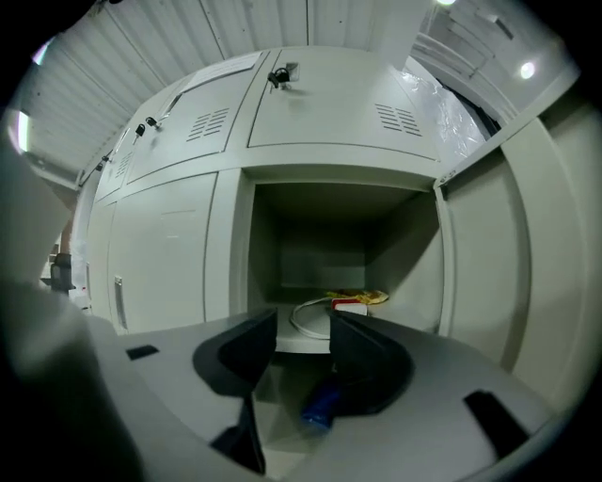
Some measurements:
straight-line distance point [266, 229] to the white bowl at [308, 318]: 0.23 meters
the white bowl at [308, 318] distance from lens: 0.24 meters
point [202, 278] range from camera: 0.13 meters
